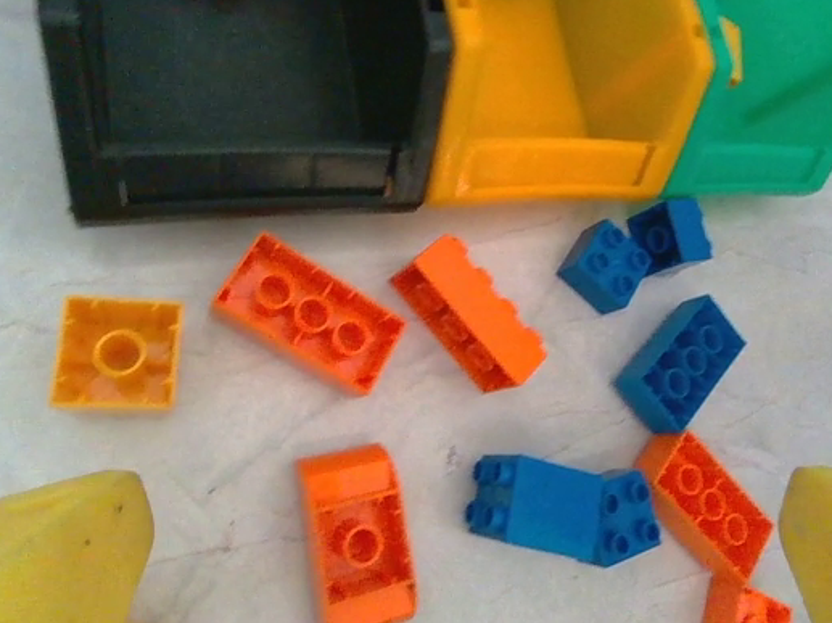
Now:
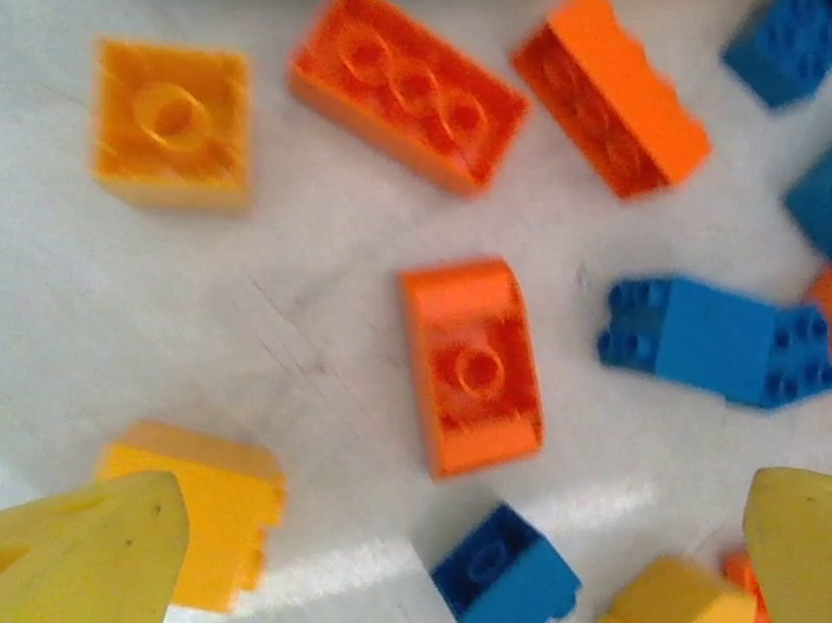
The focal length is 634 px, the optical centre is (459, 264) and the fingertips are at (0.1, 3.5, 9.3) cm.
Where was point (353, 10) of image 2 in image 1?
[264, 255]
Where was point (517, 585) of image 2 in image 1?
out of view
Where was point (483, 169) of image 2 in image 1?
[367, 374]
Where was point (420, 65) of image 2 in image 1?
[316, 294]
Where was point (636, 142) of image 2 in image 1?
[486, 350]
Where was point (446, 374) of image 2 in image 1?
[334, 548]
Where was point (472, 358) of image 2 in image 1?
[356, 532]
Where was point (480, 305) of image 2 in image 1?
[363, 486]
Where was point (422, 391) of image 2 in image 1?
[313, 565]
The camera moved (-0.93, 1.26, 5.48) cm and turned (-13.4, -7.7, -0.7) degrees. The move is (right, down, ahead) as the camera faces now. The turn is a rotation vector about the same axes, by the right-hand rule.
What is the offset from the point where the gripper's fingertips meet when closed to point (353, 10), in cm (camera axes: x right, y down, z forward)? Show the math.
Same point in image 1: (264, 255)
Lens distortion: small
With the camera's turn undone = (264, 255) rotated by (13.4, 7.7, 0.7) degrees = (351, 104)
Parallax in y = 104 − 10 = 94 px
Pixels from centre = 104 − 264 = -160 px
Depth = (focal length × move down − pixels from centre × move ahead) ÷ parallax = (634 × 1.26 − (-160) × 5.48) ÷ 94 = (798.84 − (-876.8)) ÷ 94 = 1675.64 ÷ 94 = 17.8 cm
Right of the camera = (x − centre x) × depth ÷ focal length = (353 − 459) × 17.8 ÷ 634 = -3.0 cm
Down from the camera = (y − centre y) × depth ÷ focal length = (10 − 264) × 17.8 ÷ 634 = -7.1 cm
From the fingertips = (right, down, depth) − fingertips = (-3.0, -7.1, 17.8) − (0.1, 3.5, 9.3) = (-3.1, -10.6, 8.5) cm
Between the fingers? no
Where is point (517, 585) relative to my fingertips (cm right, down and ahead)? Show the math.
Same point in image 1: out of view, so can't triangulate
Depth by eye ≈ 16.8 cm
Right of the camera = (x − centre x) × depth ÷ focal length = (517 − 459) × 16.8 ÷ 634 = 1.5 cm
Down from the camera = (y − centre y) × depth ÷ focal length = (585 − 264) × 16.8 ÷ 634 = 8.5 cm
From the fingertips = (right, down, depth) − fingertips = (1.5, 8.5, 16.8) − (0.1, 3.5, 9.3) = (1.4, 5.0, 7.5) cm
Between the fingers? no
